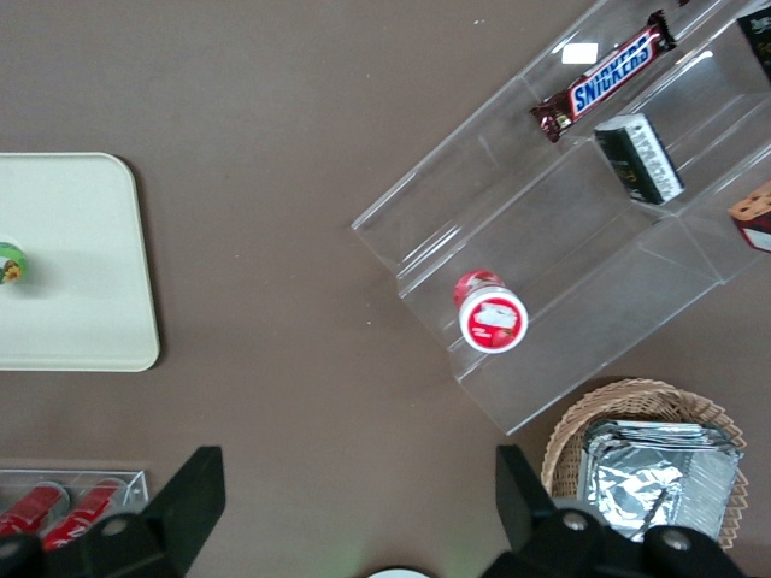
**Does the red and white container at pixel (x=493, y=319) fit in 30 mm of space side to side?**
no

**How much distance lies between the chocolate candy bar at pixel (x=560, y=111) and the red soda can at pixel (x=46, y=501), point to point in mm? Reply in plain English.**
It's about 788 mm.

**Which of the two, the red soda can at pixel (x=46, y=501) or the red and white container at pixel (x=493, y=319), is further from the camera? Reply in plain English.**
The red soda can is deeper.

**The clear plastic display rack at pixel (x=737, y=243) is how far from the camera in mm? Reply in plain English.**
About 382 mm from the camera.

